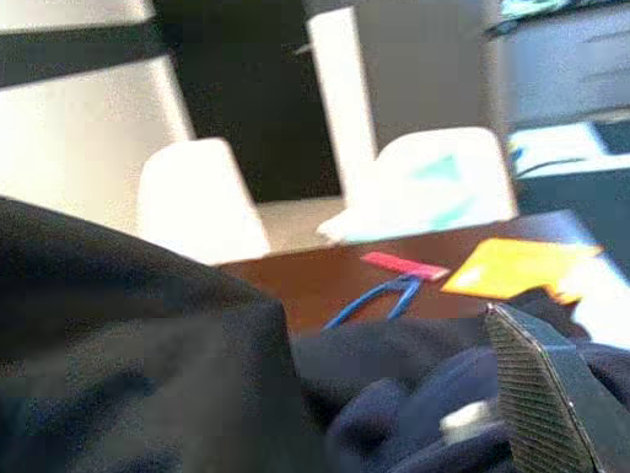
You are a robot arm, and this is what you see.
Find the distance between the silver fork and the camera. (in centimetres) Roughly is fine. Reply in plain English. I can't see the silver fork here.
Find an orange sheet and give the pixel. <518, 265>
